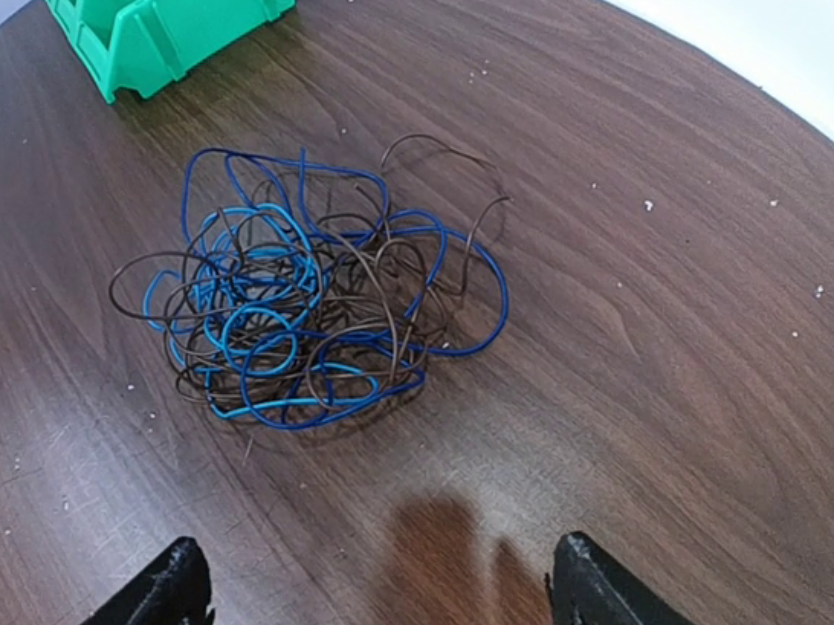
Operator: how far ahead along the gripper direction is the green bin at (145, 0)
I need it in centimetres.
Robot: roughly 28.1 cm
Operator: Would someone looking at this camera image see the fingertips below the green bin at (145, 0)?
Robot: yes
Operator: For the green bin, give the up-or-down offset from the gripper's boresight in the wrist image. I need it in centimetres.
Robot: up by 15.1 cm
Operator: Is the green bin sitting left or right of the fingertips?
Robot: left
